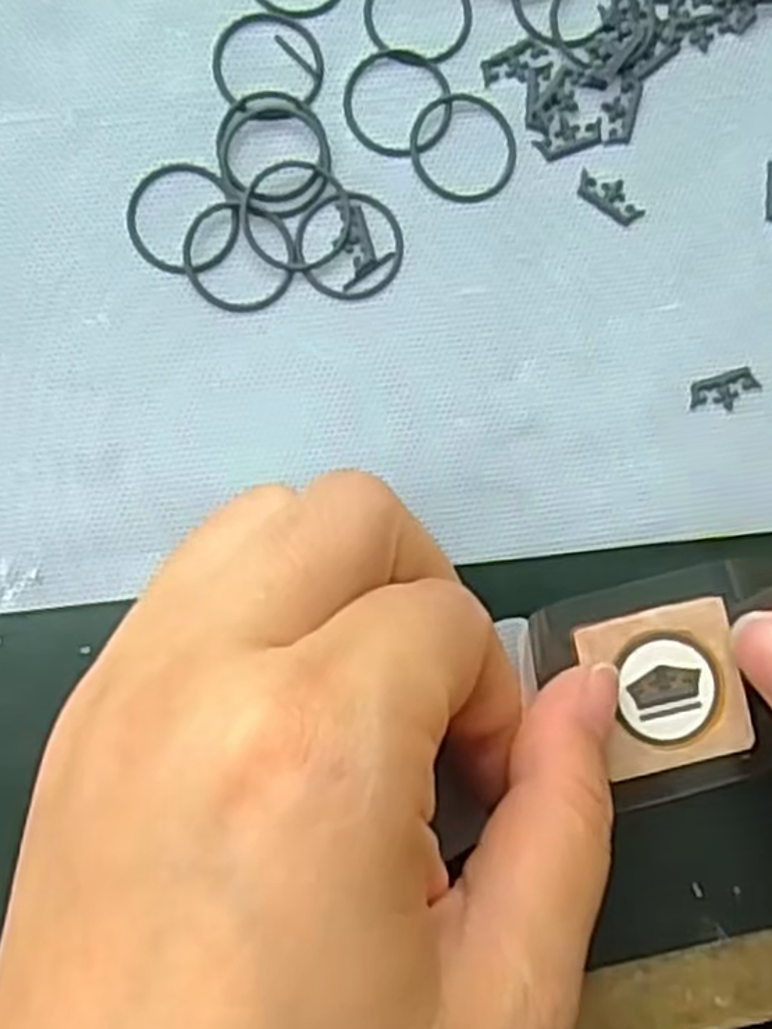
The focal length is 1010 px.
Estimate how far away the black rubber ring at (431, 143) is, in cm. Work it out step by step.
Opposite edges: (462, 93), (462, 203)
Actual span: about 2.1 cm
Span in pixels = 203 - 93 = 110 px
Depth = focal length * actual span / span in pixels = 1010 * 2.1 / 110 = 19.3 cm
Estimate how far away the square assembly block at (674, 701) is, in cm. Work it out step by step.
Opposite edges: (645, 609), (684, 767)
Actual span: about 3.0 cm
Span in pixels = sqrt((684 - 645)^2 + (767 - 609)^2) = 163 px
Depth = focal length * actual span / span in pixels = 1010 * 3.0 / 163 = 18.6 cm
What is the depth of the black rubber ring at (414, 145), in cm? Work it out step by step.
Opposite edges: (386, 43), (386, 156)
Actual span: about 2.1 cm
Span in pixels = 156 - 43 = 113 px
Depth = focal length * actual span / span in pixels = 1010 * 2.1 / 113 = 18.8 cm
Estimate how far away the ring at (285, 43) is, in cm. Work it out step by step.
Opposite edges: (211, 63), (324, 63)
Actual span: about 2.1 cm
Span in pixels = 324 - 211 = 113 px
Depth = focal length * actual span / span in pixels = 1010 * 2.1 / 113 = 18.8 cm
